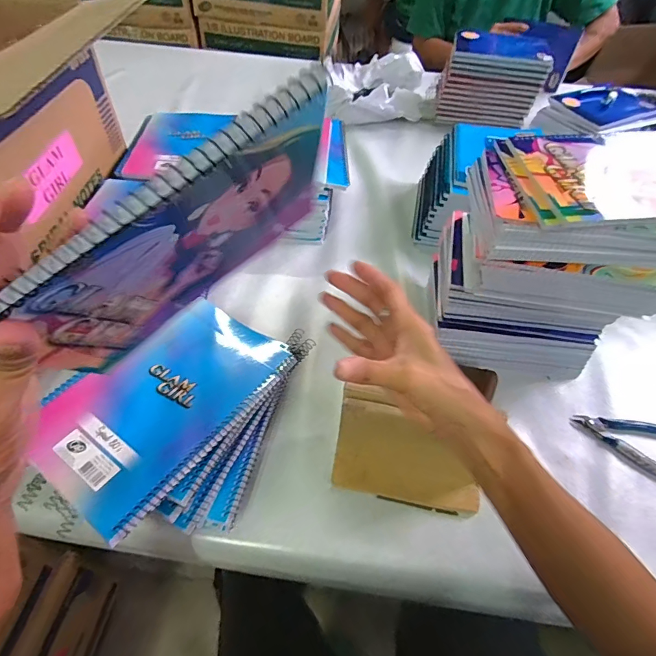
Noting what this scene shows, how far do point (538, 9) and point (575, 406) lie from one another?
1.262m

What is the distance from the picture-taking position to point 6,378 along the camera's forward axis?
171mm

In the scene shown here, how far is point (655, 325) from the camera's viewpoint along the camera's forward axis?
2.026 ft

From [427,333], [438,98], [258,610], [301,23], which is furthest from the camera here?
[301,23]

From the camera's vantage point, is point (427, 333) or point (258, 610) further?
point (258, 610)

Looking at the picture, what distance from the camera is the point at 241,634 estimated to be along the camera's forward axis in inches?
20.64

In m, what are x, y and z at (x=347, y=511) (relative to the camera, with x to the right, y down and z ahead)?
(0.021, 0.196, 0.438)

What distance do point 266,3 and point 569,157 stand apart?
4.050 ft

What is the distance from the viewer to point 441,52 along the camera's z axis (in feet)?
4.273

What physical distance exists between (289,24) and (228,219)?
1.375 meters

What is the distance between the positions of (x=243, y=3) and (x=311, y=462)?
1421 mm

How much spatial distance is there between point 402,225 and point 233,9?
1.063 meters

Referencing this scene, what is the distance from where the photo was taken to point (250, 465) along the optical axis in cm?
43.2

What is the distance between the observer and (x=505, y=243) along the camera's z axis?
1.350ft

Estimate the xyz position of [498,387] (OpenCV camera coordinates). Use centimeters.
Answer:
(21.8, 7.6, 52.6)

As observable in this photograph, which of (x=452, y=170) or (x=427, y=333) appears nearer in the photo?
(x=427, y=333)

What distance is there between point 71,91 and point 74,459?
1.552ft

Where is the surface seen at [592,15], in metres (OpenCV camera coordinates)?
(0.754, -0.893, 1.175)

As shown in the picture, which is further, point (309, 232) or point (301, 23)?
point (301, 23)

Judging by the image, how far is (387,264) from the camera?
67.8cm

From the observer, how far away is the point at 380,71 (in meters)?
1.049

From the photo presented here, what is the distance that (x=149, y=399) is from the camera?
393 mm

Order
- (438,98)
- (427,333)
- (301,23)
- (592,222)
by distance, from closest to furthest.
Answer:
(427,333) → (592,222) → (438,98) → (301,23)
